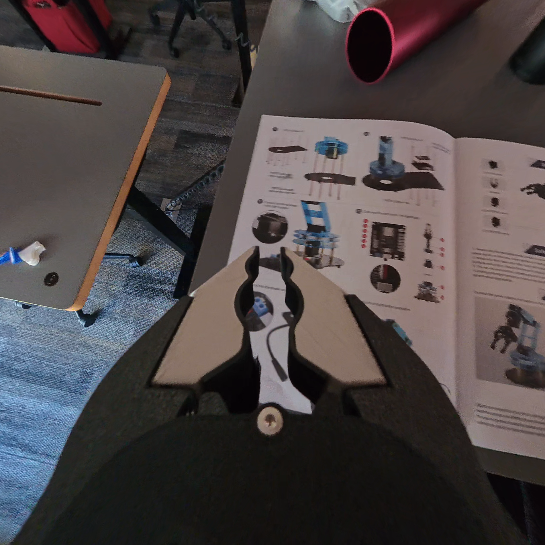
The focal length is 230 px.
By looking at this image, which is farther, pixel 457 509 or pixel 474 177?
pixel 474 177

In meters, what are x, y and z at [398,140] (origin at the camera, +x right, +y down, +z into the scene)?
(0.128, -0.135, 0.234)

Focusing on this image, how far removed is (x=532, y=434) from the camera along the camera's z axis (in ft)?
0.587

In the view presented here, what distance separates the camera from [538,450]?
0.177 metres

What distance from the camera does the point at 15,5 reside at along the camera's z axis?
1490 mm

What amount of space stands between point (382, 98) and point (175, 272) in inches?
50.94

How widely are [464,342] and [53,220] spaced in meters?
0.849

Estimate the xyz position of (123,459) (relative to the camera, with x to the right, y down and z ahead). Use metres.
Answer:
(-0.030, 0.037, 0.046)

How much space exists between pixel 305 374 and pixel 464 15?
42.0 cm

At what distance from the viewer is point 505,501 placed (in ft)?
0.876

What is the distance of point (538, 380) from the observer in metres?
0.188

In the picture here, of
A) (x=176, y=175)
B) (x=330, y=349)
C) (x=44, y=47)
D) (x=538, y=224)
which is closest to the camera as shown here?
(x=330, y=349)

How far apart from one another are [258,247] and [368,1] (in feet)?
1.109

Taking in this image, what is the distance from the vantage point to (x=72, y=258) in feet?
1.856

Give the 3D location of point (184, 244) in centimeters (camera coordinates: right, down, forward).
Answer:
(-45.8, -14.8, 120.6)

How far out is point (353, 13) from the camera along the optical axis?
26.6cm

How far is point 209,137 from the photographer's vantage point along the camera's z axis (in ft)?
5.094

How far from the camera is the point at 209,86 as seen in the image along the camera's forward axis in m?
1.652

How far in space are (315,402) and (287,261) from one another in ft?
0.225

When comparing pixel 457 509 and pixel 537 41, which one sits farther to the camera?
pixel 537 41

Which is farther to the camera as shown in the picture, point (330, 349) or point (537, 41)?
point (537, 41)

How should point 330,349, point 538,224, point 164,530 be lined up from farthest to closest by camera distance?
point 538,224
point 330,349
point 164,530

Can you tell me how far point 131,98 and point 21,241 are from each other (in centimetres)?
49.8
